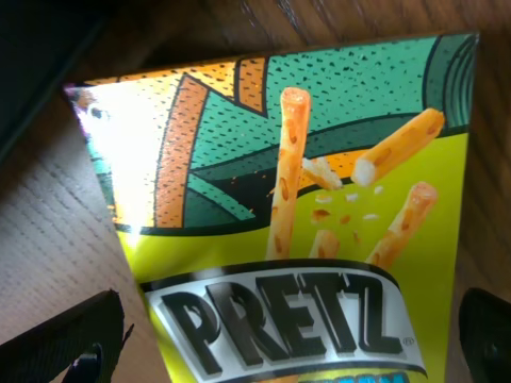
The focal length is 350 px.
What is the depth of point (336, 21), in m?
0.080
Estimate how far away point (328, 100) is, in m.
0.063
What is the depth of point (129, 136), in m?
0.070
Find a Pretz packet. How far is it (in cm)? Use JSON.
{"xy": [279, 159], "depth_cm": 6.8}
